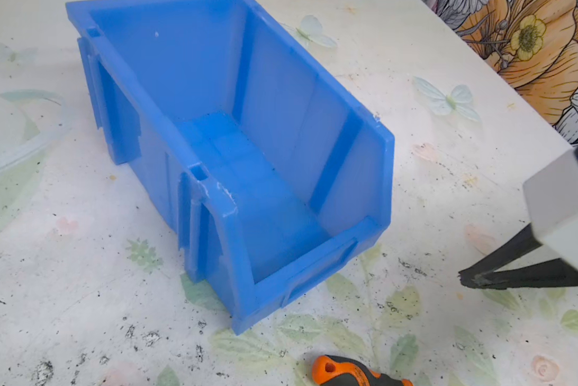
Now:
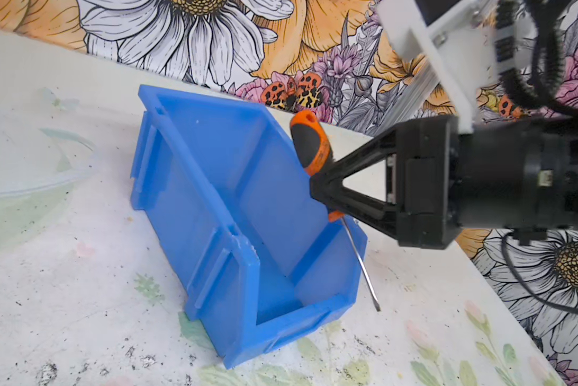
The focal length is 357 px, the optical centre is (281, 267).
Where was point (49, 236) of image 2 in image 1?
[25, 218]
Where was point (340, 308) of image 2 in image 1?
[370, 235]
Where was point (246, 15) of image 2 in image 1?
out of view
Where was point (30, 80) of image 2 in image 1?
out of view
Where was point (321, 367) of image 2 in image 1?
[358, 306]
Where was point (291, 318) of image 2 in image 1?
[305, 263]
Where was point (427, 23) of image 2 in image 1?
out of view
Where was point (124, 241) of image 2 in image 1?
[108, 205]
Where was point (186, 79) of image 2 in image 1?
out of view
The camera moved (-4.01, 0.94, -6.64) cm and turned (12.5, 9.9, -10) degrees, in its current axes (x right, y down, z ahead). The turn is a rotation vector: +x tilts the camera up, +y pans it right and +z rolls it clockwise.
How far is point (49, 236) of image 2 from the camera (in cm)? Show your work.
In image 1: (25, 218)
Lens distortion: small
With the camera's turn undone = (25, 218) rotated by (-12.5, -9.9, 10) degrees = (-67, 239)
Parallax in x = -67 − 49 = -116 px
Pixels from centre = -67 − 281 = -348 px
Depth = (focal length × move right − pixels from centre × move ahead) / parallax = (357 × (-4.01) − (-348) × (-6.64)) / (-116) = (-1431.57 − 2310.72) / (-116) = -3742.29 / (-116) = 32.3 cm
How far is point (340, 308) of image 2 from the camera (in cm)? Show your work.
In image 1: (370, 235)
Lens distortion: small
With the camera's turn undone = (370, 235) rotated by (-12.5, -9.9, 10) degrees = (304, 323)
Parallax in x = 304 − 340 = -36 px
Pixels from centre = 304 − 281 = 23 px
Depth = (focal length × move right − pixels from centre × move ahead) / parallax = (357 × (-4.01) − 23 × (-6.64)) / (-36) = (-1431.57 − (-152.72)) / (-36) = -1278.85 / (-36) = 35.5 cm
